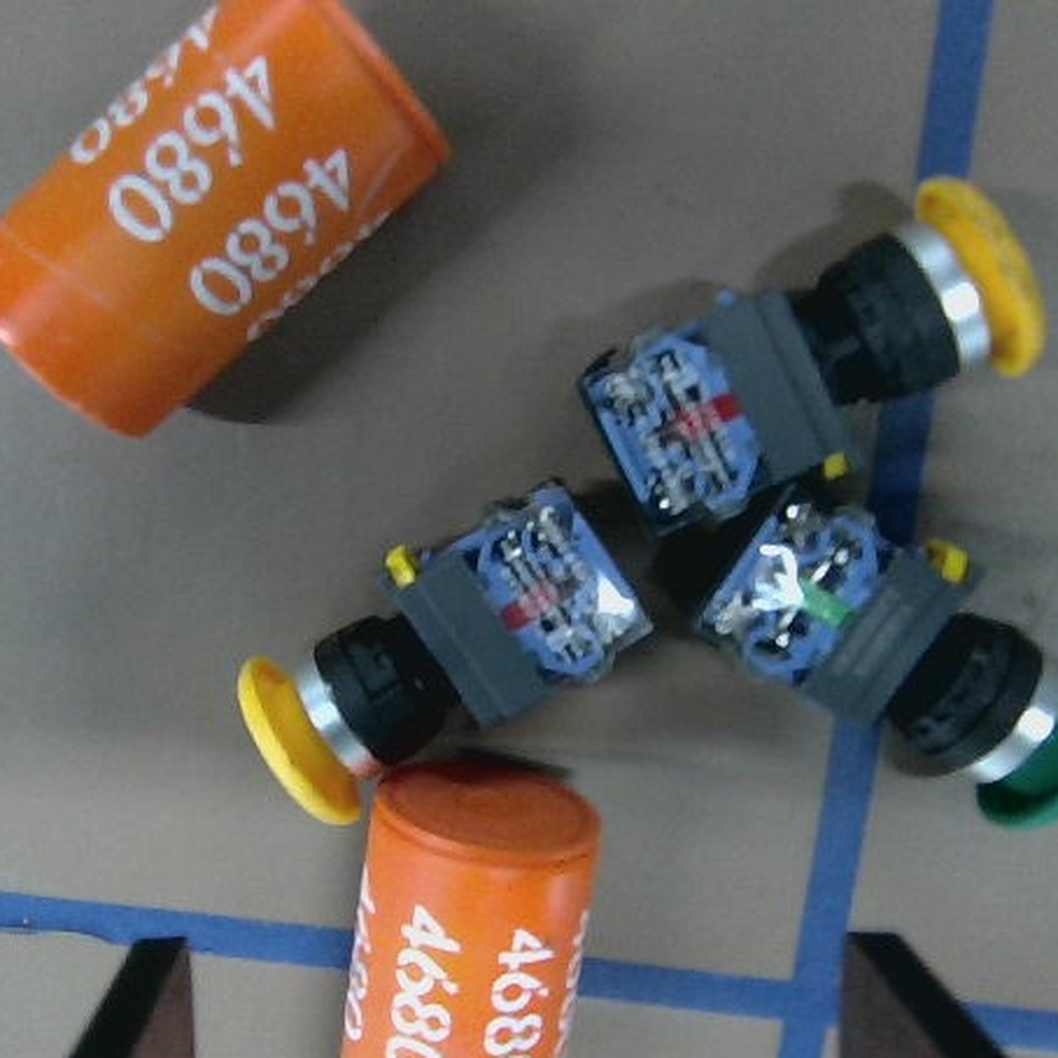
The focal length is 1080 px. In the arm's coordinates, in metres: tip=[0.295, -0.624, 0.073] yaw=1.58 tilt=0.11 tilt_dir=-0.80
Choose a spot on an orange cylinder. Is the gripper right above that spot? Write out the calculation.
Orange cylinder: at (469, 956)
Spot straight below the gripper: (524, 835)
Error right in the picture ~ -0.009 m
Error up in the picture ~ -0.021 m
Picture right, in the arm's axes = (cos(yaw), sin(yaw)) = (cos(1.58), sin(1.58)) = (-0.009, 1.000)
Picture up, in the arm's axes = (-sin(yaw), cos(yaw)) = (-1.000, -0.009)
Move = error right * picture right + error up * picture up = -0.009 * (-0.009, 1.000) + (-0.021) * (-1.000, -0.009) = (0.021, -0.009) m
New position = tip + move = (0.295, -0.624) + (0.021, -0.009) = (0.316, -0.633) m
Distance to move = sqrt(0.021**2 + (-0.009)**2) = 0.023 m
Lined up (within 0.02 m)? 0.023 >= 0.02, so no
